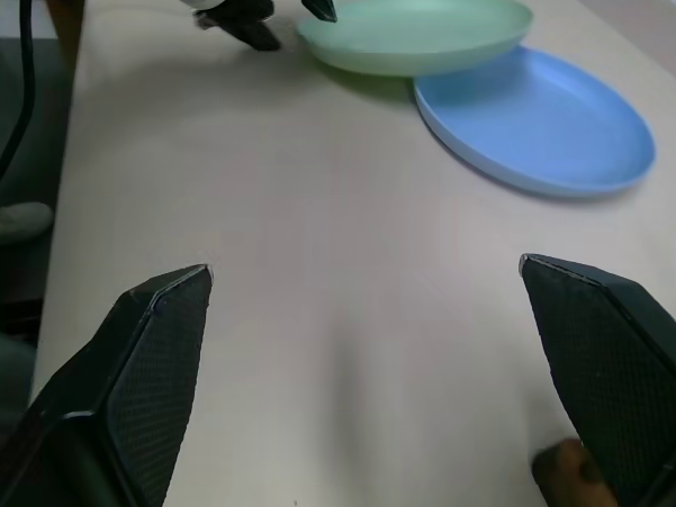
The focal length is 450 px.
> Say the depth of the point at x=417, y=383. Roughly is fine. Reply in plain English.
The camera is 201 millimetres from the point at x=417, y=383.
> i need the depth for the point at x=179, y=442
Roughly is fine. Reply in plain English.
Maybe 77 millimetres.
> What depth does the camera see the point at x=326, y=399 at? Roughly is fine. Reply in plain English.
Its depth is about 189 millimetres.
